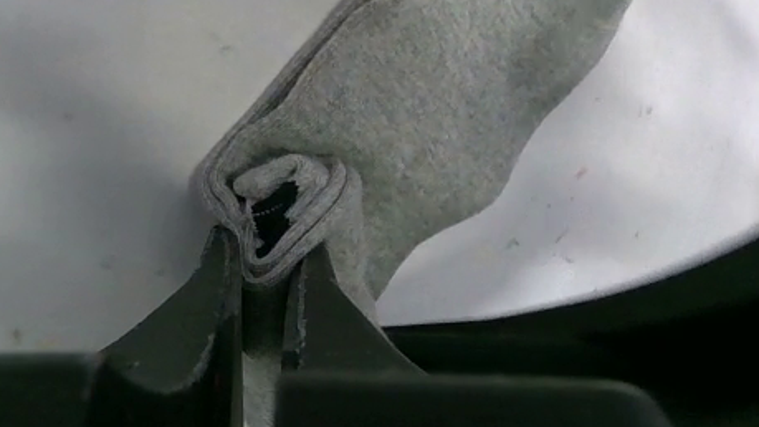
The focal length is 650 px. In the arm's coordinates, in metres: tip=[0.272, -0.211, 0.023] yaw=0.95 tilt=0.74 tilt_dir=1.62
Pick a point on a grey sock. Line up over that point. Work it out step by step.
Grey sock: at (399, 121)
Where the gripper would land: (240, 214)
Error right in the picture ~ 0.042 m
Error up in the picture ~ 0.018 m
Picture right, in the arm's axes = (cos(yaw), sin(yaw)) = (cos(0.95), sin(0.95)) = (0.582, 0.813)
Picture up, in the arm's axes = (-sin(yaw), cos(yaw)) = (-0.813, 0.582)
Move = error right * picture right + error up * picture up = 0.042 * (0.582, 0.813) + 0.018 * (-0.813, 0.582) = (0.010, 0.045) m
Target = tip + move = (0.272, -0.211) + (0.010, 0.045) = (0.282, -0.166) m
Length of the move = sqrt(0.010**2 + 0.045**2) = 0.046 m
Lined up already (within 0.02 m)? 0.046 >= 0.02, so no
